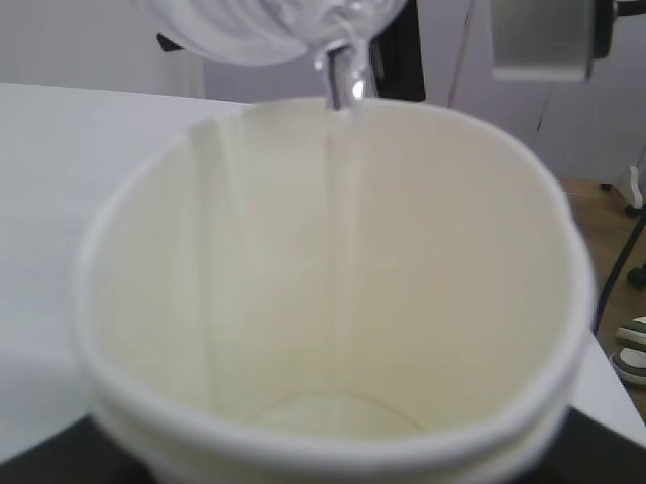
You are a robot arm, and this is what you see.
So how far is point (604, 118) from point (36, 313)?
[1] 45.7 centimetres
[2] 187.8 centimetres
[3] 92.6 centimetres
[4] 380.7 centimetres
Answer: [2] 187.8 centimetres
Between point (10, 316) and point (545, 105), which is at greater depth?
[1] point (10, 316)
[2] point (545, 105)
Answer: [2] point (545, 105)
quick check: point (36, 313) or point (140, 47) closer to cam?
[1] point (36, 313)
[2] point (140, 47)
Answer: [1] point (36, 313)
